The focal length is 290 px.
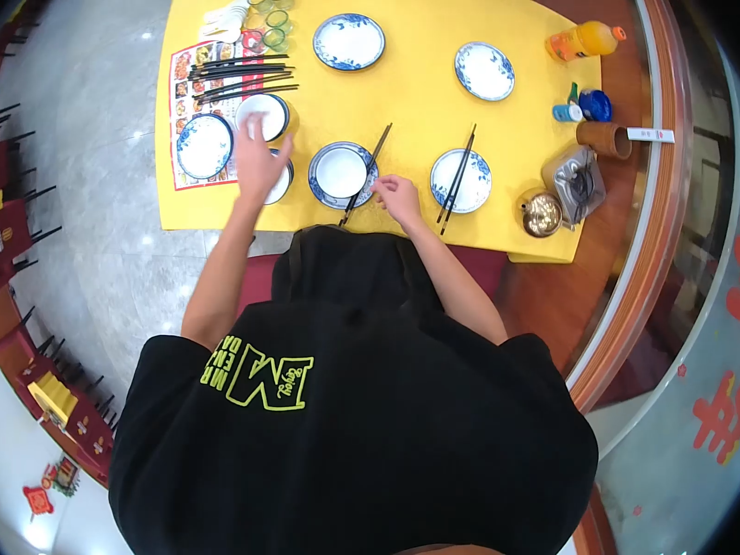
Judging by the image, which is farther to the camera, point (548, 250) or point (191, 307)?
point (548, 250)

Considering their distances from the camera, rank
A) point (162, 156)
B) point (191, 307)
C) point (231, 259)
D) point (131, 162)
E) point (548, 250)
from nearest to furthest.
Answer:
point (191, 307) → point (231, 259) → point (162, 156) → point (548, 250) → point (131, 162)

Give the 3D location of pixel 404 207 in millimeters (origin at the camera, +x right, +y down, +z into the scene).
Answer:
(67, -135, 536)

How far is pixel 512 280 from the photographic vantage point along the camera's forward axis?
3.807ft

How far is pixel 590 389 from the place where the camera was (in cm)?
61.1

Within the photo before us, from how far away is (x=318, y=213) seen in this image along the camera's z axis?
0.682m

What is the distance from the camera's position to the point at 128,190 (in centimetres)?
134.8

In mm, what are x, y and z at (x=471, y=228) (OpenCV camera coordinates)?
(270, -130, 714)

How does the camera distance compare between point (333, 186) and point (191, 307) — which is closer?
point (191, 307)

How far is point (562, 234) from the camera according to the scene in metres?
0.732

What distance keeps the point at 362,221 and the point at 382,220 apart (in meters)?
0.049

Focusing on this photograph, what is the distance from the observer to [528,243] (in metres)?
0.740

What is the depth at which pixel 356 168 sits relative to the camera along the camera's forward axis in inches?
23.22

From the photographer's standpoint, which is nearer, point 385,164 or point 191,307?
point 191,307

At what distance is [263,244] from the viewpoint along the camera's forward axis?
1.480 metres

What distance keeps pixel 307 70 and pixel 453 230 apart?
1.789 ft

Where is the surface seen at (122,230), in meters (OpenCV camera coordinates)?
(-1.815, -0.370, 1.476)

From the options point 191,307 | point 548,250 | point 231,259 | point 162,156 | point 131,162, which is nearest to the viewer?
point 191,307

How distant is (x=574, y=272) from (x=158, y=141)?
1.330 meters

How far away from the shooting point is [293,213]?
2.261 ft

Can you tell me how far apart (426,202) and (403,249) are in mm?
178

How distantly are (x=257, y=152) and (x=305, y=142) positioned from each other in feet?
0.761

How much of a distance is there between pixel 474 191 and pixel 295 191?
44.8 cm
